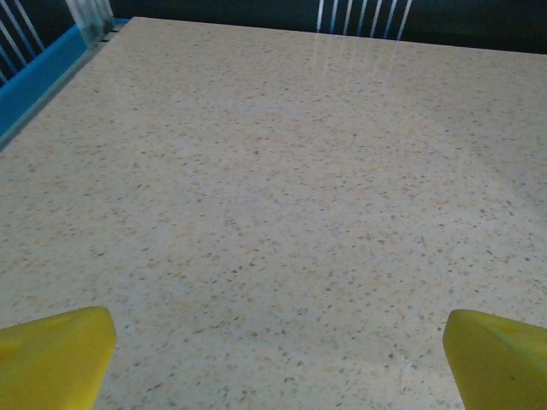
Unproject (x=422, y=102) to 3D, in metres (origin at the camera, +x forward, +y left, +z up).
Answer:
(0.350, -0.158, 0.109)

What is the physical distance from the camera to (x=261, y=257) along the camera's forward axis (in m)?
0.231

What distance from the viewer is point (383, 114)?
1.103ft

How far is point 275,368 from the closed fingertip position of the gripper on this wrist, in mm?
110

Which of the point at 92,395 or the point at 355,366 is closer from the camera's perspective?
the point at 92,395

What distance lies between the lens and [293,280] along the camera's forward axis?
221 millimetres

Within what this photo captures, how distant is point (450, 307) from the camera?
0.211m

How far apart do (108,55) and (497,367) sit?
0.466 metres

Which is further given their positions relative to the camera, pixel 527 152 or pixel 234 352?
pixel 527 152

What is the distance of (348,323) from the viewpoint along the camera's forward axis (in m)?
0.203

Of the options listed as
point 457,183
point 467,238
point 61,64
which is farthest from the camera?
point 61,64

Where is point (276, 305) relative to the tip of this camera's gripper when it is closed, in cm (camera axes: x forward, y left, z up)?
(11.6, -0.1, -2.9)

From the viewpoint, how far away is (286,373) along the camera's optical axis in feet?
0.607

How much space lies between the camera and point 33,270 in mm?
221

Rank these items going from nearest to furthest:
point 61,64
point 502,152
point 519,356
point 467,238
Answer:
1. point 519,356
2. point 467,238
3. point 502,152
4. point 61,64

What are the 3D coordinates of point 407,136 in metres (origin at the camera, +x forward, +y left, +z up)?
(0.315, -0.127, 0.065)

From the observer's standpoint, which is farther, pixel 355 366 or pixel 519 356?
pixel 355 366

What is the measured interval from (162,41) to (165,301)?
352mm

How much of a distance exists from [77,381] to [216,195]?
193mm

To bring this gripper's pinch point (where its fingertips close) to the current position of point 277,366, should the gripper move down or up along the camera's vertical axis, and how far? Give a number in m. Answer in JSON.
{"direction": "down", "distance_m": 0.058}

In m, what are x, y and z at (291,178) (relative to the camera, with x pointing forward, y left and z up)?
(0.278, -0.015, 0.022)

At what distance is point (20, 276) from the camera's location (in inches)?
8.61

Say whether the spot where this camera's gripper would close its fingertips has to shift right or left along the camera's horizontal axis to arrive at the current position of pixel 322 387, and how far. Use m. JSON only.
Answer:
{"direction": "right", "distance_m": 0.026}

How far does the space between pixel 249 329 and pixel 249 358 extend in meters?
0.017

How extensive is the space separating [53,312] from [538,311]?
0.306 metres

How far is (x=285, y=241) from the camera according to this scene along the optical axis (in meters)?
0.239

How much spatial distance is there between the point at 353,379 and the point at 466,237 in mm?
136
